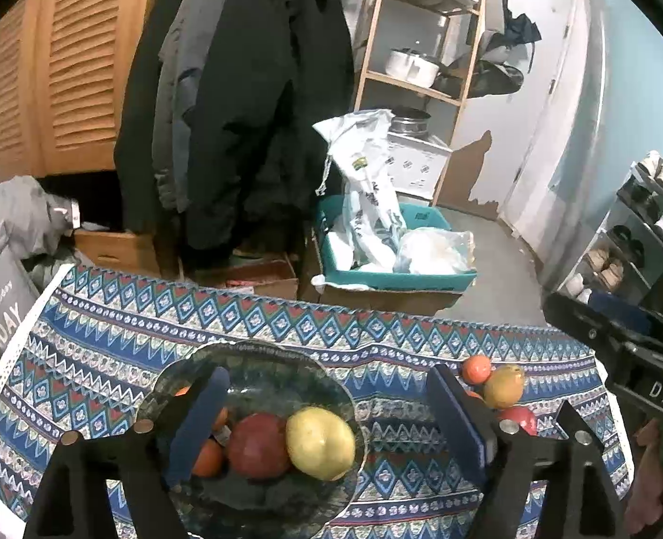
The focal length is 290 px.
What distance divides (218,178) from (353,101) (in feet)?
1.34

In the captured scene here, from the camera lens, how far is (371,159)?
608mm

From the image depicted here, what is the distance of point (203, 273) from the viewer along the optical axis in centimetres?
79.1

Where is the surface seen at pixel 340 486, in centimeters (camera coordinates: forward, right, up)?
(23.7, 1.1, -22.0)

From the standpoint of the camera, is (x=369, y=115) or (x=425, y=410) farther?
(x=369, y=115)

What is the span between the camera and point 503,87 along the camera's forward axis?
2.062 feet

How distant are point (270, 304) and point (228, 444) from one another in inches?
8.61

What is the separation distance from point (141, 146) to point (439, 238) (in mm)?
666

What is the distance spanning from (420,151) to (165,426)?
31.24 inches

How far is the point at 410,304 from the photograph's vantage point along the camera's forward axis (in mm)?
632

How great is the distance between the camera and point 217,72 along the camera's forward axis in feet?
1.26

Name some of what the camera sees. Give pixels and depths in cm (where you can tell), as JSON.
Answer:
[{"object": "wooden shelf", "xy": [414, 87], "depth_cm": 63.3}, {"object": "shoe rack", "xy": [645, 238]}, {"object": "yellow fruit", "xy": [320, 443], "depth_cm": 22.8}, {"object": "yellow-orange fruit", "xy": [504, 386], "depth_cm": 32.4}, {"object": "dark glass bowl", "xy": [252, 522]}, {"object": "red fruit", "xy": [519, 418]}]

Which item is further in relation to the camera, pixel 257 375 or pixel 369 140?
pixel 369 140

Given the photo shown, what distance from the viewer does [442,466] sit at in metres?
0.28

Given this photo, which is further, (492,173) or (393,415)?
(492,173)

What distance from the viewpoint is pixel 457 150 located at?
1.50m

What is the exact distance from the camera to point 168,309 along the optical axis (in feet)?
1.22

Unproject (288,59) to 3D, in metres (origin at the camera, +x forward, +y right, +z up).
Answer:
(0.432, -0.076, 0.391)
